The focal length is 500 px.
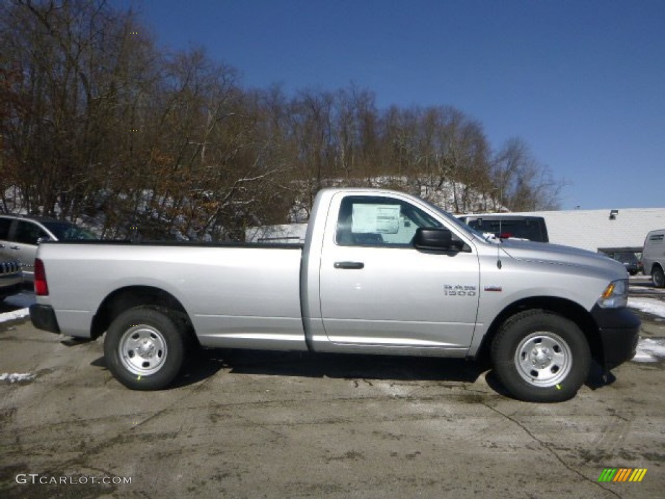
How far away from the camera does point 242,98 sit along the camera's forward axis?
25.3 meters

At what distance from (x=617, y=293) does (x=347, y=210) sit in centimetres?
259

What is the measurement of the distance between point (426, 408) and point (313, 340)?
1.21 m

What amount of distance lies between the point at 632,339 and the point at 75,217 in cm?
1877

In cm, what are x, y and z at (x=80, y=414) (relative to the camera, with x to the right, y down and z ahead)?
(-220, 144, 439)

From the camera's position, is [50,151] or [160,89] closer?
[50,151]

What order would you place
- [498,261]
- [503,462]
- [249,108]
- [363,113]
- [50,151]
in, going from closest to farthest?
[503,462]
[498,261]
[50,151]
[249,108]
[363,113]

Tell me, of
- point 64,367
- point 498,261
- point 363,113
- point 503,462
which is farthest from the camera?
point 363,113

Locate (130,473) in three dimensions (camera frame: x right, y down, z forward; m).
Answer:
(-1.36, 1.51, 3.39)

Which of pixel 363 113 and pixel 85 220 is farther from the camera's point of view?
pixel 363 113

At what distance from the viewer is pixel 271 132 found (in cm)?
2702

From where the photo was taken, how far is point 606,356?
4.53 meters

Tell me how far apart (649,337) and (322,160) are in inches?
1580

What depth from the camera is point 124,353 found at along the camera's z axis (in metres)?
4.92

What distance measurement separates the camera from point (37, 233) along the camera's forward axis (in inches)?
457

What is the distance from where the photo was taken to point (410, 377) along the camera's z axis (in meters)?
5.37

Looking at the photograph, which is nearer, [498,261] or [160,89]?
[498,261]

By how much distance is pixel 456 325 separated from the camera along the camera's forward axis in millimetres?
4590

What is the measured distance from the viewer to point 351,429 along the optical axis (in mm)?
4082

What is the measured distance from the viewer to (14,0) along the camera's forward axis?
17484 mm

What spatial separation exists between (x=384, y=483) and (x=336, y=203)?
2.57m

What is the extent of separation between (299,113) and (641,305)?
43.5m

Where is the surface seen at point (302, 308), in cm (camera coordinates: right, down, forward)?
(-28, 55, 468)
